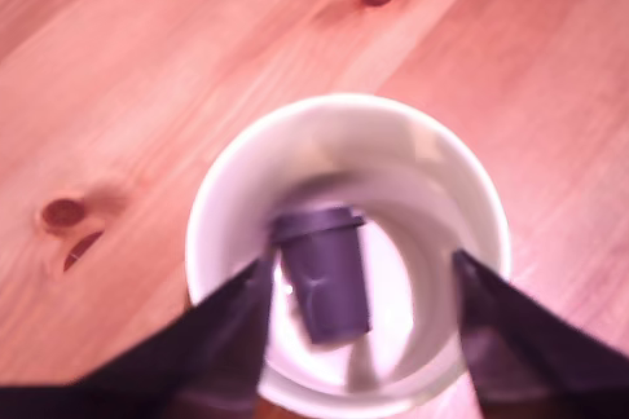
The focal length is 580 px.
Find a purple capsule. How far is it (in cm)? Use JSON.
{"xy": [322, 270], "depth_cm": 20.2}
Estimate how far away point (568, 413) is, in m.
0.07
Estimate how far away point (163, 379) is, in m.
0.08
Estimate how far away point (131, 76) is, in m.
0.26
